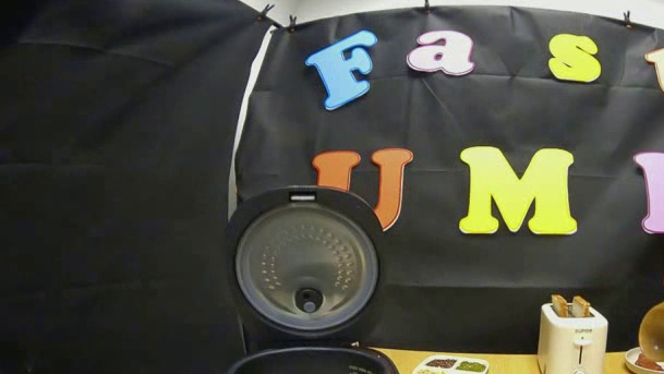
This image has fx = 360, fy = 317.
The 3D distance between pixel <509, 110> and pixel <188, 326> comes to 48 inches.
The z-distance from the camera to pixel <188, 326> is 38 inches.
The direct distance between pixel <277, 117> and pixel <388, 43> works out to 19 inches.
